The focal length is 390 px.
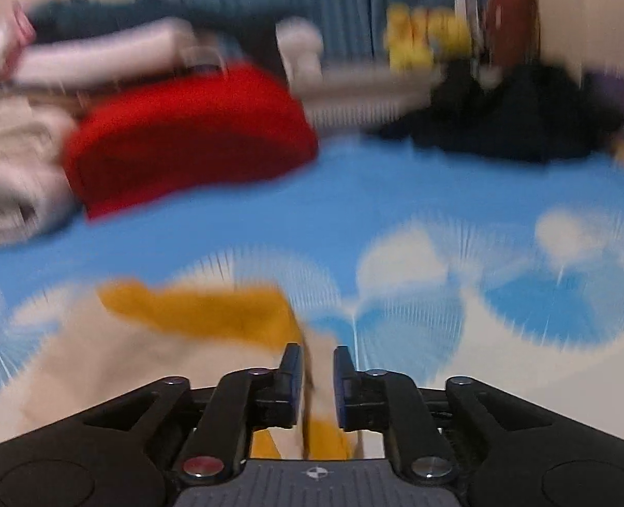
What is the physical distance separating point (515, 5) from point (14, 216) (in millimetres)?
1754

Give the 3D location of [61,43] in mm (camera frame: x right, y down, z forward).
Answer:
(-688, -580, 785)

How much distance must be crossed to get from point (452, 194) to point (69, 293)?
2.455ft

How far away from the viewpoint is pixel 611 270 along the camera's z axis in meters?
0.464

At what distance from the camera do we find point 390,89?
1248 mm

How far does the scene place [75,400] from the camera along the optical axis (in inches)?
11.49

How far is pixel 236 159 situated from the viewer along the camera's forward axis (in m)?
0.819

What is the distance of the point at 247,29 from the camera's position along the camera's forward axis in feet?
2.780

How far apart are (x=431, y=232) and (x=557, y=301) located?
0.244m

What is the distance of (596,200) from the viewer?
65.0cm

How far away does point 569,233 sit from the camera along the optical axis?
56.5 cm

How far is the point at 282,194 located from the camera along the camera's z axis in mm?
819

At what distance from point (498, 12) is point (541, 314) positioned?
1359mm

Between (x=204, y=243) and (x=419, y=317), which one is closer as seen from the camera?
(x=419, y=317)

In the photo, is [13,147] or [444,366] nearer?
[444,366]

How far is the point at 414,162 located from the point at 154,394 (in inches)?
35.53

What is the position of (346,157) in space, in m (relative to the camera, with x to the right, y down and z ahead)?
(0.088, -0.246, 0.966)

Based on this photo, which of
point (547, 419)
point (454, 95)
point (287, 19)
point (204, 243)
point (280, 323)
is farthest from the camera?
point (454, 95)

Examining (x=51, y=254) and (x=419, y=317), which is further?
(x=51, y=254)

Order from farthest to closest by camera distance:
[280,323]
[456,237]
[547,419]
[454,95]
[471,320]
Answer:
[454,95] > [456,237] > [471,320] > [280,323] > [547,419]

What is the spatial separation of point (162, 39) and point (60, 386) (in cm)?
77.4

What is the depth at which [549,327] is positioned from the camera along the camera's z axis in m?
0.398

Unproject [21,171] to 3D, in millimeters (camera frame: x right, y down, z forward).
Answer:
(-707, -205, 737)
